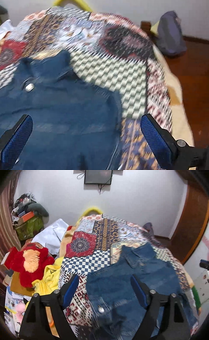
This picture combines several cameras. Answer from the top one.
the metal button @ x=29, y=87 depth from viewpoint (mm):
318
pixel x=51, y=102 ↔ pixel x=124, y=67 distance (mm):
241
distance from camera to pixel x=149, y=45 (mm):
544
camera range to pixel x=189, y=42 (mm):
1458
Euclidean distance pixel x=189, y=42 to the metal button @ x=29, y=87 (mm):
1848
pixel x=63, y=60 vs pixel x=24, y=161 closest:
pixel x=24, y=161
